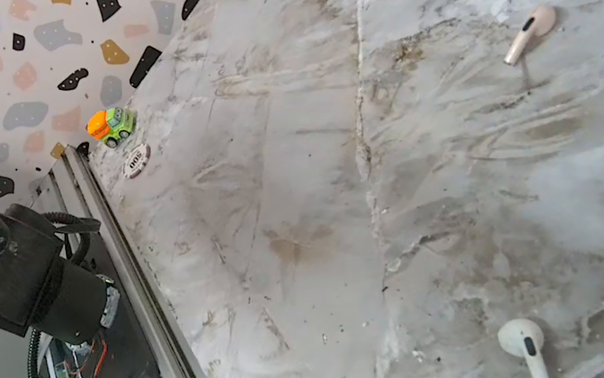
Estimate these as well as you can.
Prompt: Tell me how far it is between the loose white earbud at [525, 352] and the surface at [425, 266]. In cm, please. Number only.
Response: 7.1

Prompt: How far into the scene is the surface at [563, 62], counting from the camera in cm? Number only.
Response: 33.4

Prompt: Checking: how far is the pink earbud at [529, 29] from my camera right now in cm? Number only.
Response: 34.1

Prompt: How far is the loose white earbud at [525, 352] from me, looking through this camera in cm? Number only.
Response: 25.6

